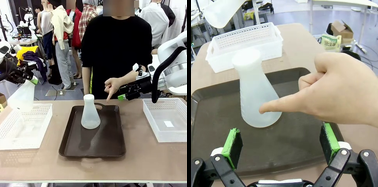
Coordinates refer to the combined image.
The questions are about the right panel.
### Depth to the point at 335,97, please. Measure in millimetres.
133 millimetres

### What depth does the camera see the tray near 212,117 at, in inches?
14.1 inches

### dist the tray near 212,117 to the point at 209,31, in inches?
92.8 inches

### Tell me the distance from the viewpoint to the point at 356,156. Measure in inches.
3.6 inches

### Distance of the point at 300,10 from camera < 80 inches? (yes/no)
no

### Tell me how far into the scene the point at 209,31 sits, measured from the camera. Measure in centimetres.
207.3 centimetres

